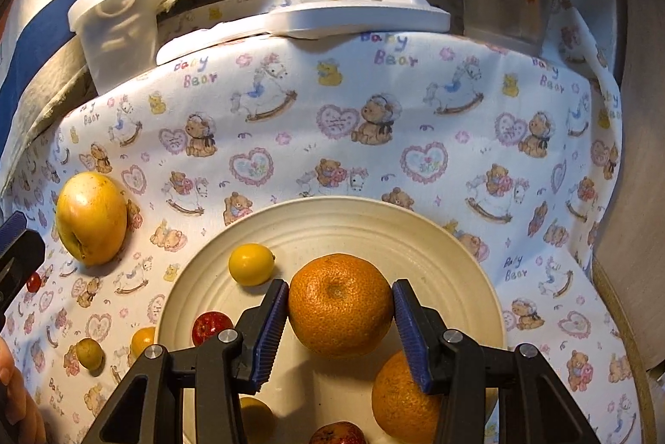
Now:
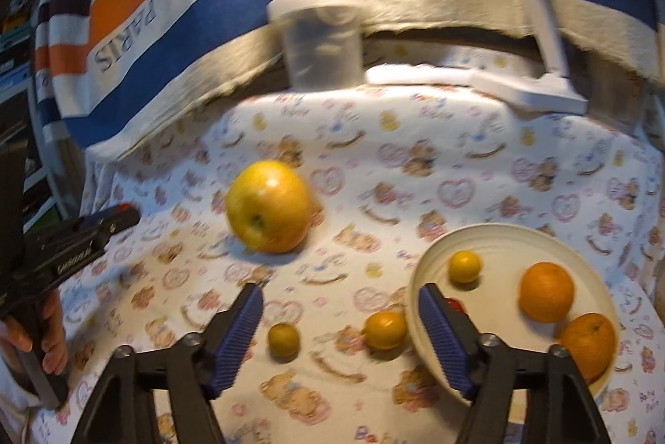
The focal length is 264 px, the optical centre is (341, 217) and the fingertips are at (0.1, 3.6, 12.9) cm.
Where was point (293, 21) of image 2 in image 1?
[82, 27]
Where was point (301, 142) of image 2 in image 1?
[103, 146]
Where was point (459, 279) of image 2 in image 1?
[243, 282]
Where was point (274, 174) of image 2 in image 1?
[75, 189]
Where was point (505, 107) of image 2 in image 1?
[288, 43]
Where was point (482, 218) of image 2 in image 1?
[296, 193]
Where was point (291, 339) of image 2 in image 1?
[88, 355]
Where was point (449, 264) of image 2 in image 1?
[229, 265]
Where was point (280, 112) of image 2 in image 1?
[83, 121]
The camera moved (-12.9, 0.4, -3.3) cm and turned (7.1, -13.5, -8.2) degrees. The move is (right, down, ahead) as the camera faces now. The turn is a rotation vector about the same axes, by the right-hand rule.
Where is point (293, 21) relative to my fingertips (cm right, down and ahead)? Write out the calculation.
In image 1: (82, 27)
Lens distortion: too large to triangulate
Estimated depth ≈ 19.9 cm
Right of the camera ≈ -4.5 cm
Down from the camera ≈ -18.7 cm
Offset = (right, down, depth) − fingertips = (-4.5, -18.7, 19.9) − (0.1, 3.6, 12.9) = (-4.6, -22.3, 7.0) cm
If I closed now, would that point be between the fingertips? no
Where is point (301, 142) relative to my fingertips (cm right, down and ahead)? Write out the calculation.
In image 1: (103, 146)
Lens distortion: too large to triangulate
Estimated depth ≈ 25.6 cm
Right of the camera ≈ -4.0 cm
Down from the camera ≈ -7.5 cm
Offset = (right, down, depth) − fingertips = (-4.0, -7.5, 25.6) − (0.1, 3.6, 12.9) = (-4.1, -11.1, 12.7) cm
If I closed now, would that point be between the fingertips? no
